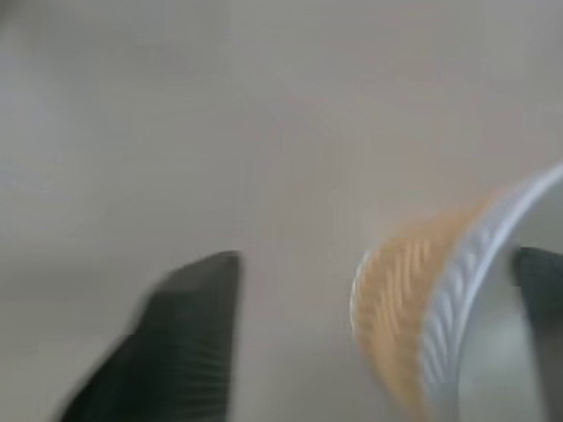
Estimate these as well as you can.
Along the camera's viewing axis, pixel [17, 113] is 0.16m out.
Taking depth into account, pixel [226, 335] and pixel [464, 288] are 0.04m apart.
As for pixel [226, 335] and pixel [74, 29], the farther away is pixel [74, 29].
